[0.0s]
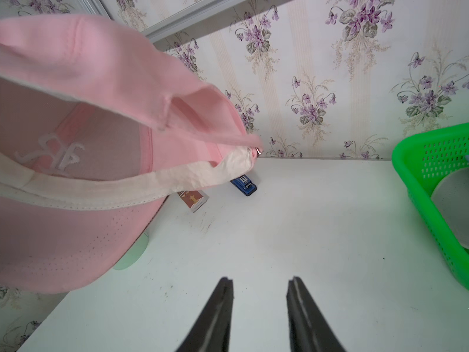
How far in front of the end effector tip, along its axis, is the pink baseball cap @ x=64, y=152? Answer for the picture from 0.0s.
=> That'd be 105mm.
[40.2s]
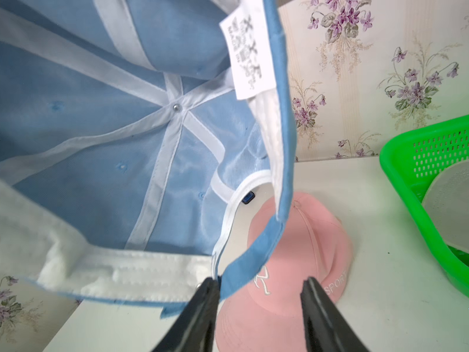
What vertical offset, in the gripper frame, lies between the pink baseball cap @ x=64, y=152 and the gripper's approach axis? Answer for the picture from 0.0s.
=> 24mm up.
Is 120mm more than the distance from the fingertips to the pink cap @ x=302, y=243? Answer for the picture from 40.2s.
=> no
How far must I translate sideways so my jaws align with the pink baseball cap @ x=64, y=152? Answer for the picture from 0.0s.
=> Close to 177mm to the left.
